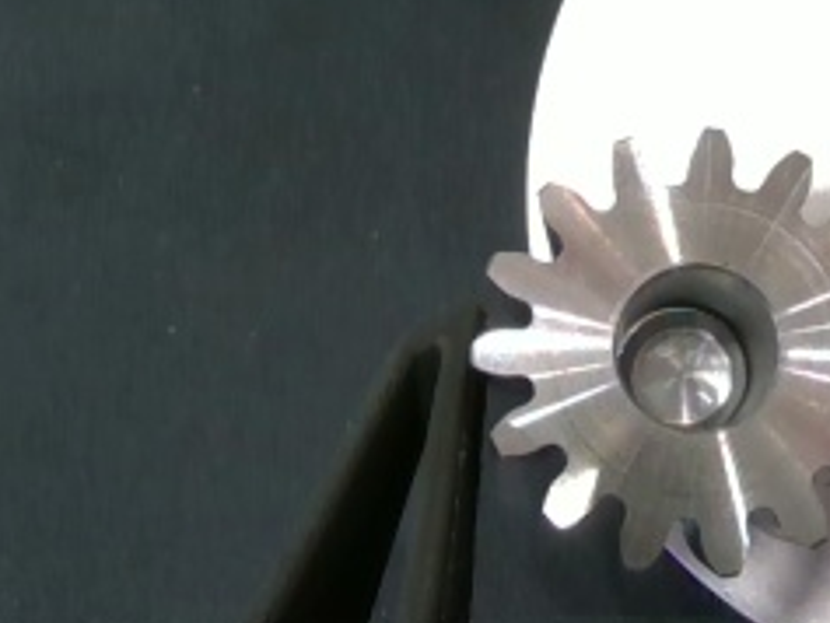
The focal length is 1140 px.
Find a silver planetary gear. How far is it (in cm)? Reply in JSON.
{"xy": [698, 362], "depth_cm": 11.3}
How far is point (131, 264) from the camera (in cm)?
16.2
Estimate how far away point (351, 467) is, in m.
0.096
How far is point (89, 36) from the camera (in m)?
0.160
